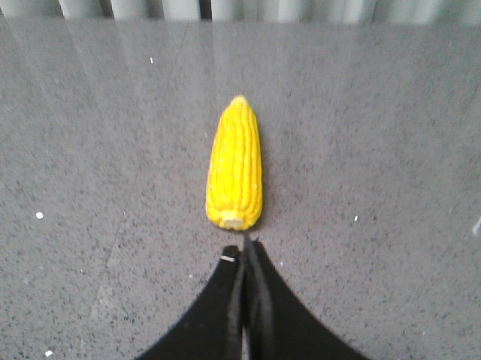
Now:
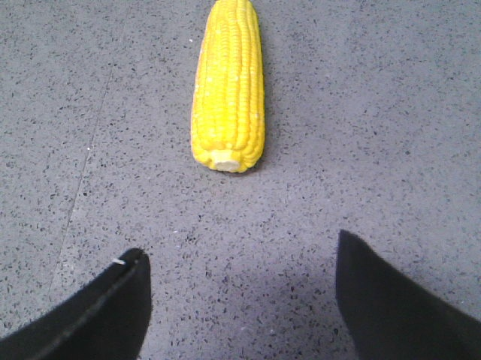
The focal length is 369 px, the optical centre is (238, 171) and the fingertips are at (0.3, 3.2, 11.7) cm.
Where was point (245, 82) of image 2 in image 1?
[247, 162]
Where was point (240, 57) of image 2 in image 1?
[244, 145]
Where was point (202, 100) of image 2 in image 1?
[215, 174]
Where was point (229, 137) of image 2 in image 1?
[235, 200]
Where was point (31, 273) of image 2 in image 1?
[74, 307]
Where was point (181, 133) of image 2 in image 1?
[197, 201]
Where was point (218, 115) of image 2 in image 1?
[227, 185]
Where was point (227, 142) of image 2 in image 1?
[234, 204]
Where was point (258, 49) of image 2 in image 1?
[258, 141]
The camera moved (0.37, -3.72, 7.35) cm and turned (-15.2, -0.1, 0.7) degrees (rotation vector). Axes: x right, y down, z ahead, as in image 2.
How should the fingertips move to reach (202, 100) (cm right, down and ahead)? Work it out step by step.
In image 1: (215, 174)
Lens distortion: small
With the camera's turn undone = (215, 174) rotated by (15.2, 0.1, -0.7) degrees = (214, 74)
Shift in y = 74 - 100 = -26 px
Pixels from centre = 74 - 171 = -97 px
Depth = (focal length · move down - pixels from centre · move ahead) / shift = (369 · (-3.72) - (-97) · 7.35) / (-26) = (-1372.68 - (-712.95)) / (-26) = -659.73 / (-26) = 25.4 cm
Right of the camera = (x - centre x) · depth / focal length = (202 - 238) · 25.4 / 369 = -2.5 cm
Down from the camera = (y - centre y) · depth / focal length = (100 - 171) · 25.4 / 369 = -4.9 cm
From the fingertips = (right, down, depth) - fingertips = (-2.5, -4.9, 25.4) - (0.3, 3.2, 11.7) = (-2.8, -8.1, 13.7) cm
Would the fingertips close on that exact spot? no
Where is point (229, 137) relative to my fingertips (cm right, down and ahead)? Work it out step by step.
In image 1: (235, 200)
Lens distortion: small
With the camera's turn undone = (235, 200) rotated by (15.2, 0.1, -0.7) degrees = (235, 101)
Shift in y = 101 - 137 = -36 px
Pixels from centre = 101 - 171 = -70 px
Depth = (focal length · move down - pixels from centre · move ahead) / shift = (369 · (-3.72) - (-70) · 7.35) / (-36) = (-1372.68 - (-514.5)) / (-36) = -858.18 / (-36) = 23.8 cm
Right of the camera = (x - centre x) · depth / focal length = (229 - 238) · 23.8 / 369 = -0.6 cm
Down from the camera = (y - centre y) · depth / focal length = (137 - 171) · 23.8 / 369 = -2.2 cm
From the fingertips = (right, down, depth) - fingertips = (-0.6, -2.2, 23.8) - (0.3, 3.2, 11.7) = (-0.9, -5.4, 12.1) cm
Would the fingertips close on that exact spot? no
